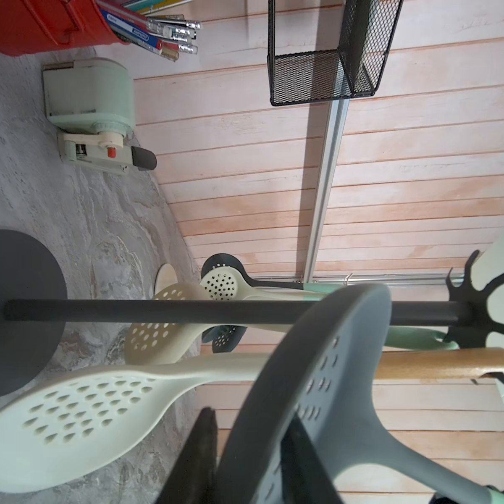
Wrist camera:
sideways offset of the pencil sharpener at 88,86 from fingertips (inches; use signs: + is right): -6.6
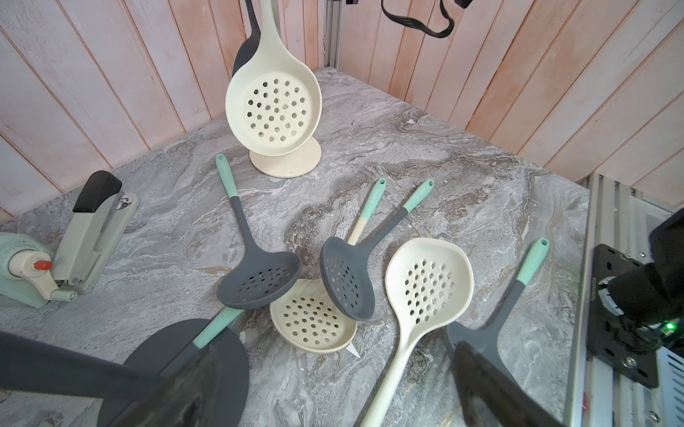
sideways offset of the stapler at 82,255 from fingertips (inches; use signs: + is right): -12.1
